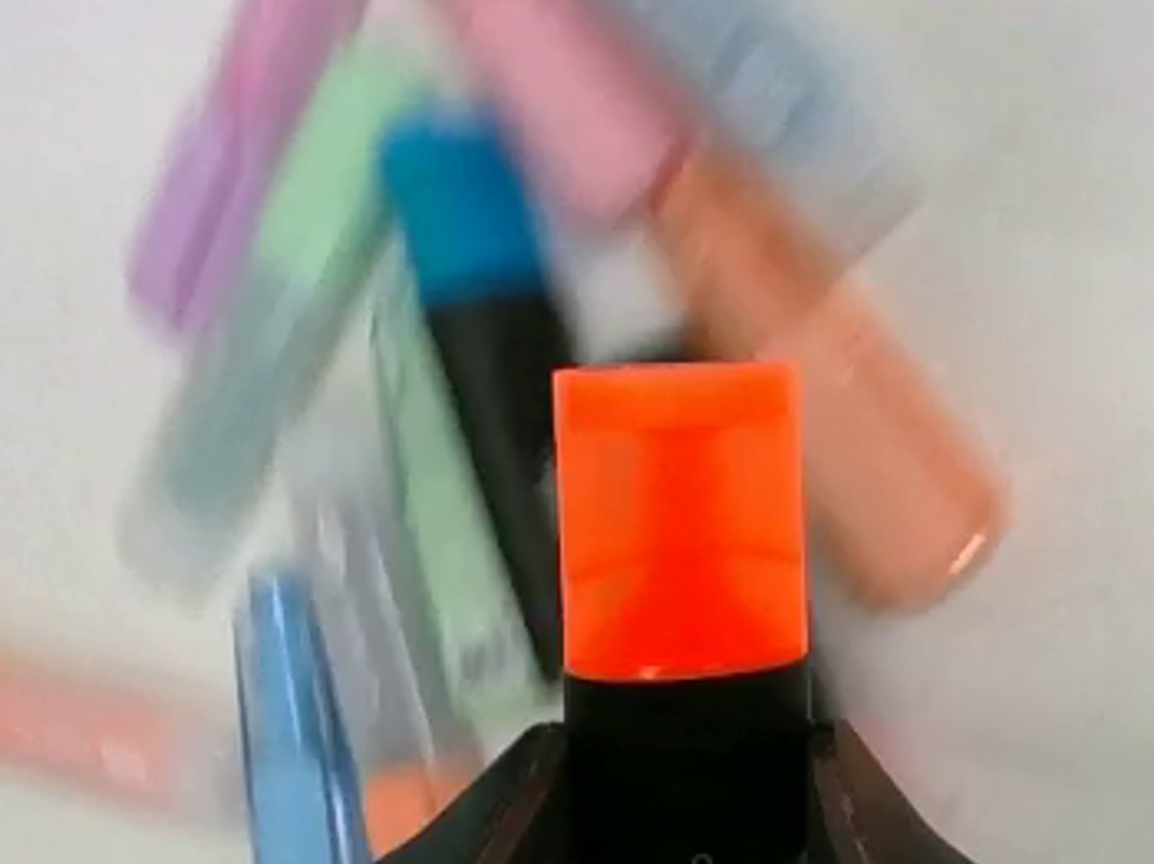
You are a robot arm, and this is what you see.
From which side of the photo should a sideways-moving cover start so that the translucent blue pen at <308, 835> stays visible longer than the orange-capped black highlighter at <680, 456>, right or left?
right

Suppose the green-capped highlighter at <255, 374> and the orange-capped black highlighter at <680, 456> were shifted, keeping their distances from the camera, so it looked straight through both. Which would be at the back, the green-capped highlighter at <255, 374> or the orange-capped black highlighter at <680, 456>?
the green-capped highlighter

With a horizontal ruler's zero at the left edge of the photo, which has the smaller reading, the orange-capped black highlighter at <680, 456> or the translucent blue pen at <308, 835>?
the translucent blue pen

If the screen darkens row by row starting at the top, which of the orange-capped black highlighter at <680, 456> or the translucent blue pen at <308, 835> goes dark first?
the orange-capped black highlighter

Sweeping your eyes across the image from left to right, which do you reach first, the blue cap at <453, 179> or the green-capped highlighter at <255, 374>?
the green-capped highlighter

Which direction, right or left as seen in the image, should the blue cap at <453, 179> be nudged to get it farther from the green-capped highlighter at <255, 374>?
right

